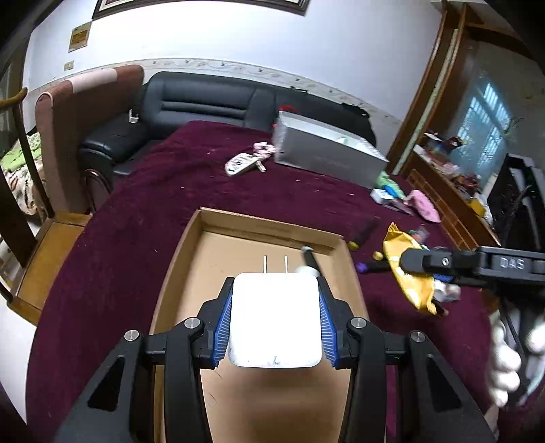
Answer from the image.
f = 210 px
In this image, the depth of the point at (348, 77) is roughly 1.262 meters.
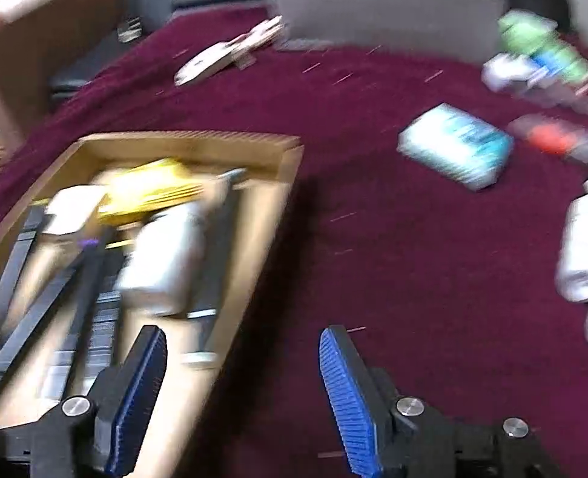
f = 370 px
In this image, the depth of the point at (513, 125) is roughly 0.305 meters.
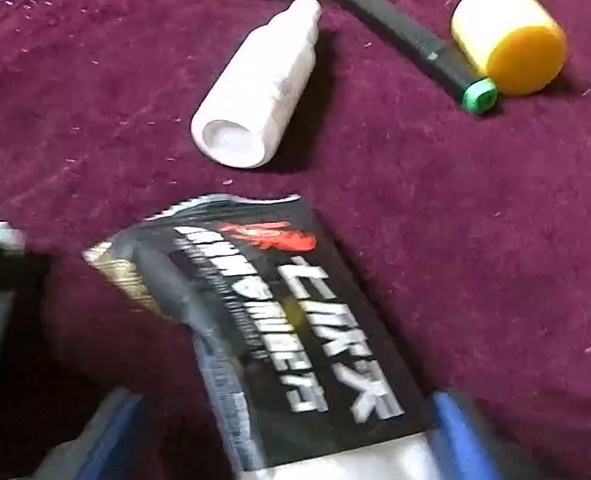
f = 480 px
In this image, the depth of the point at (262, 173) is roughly 0.171 meters.
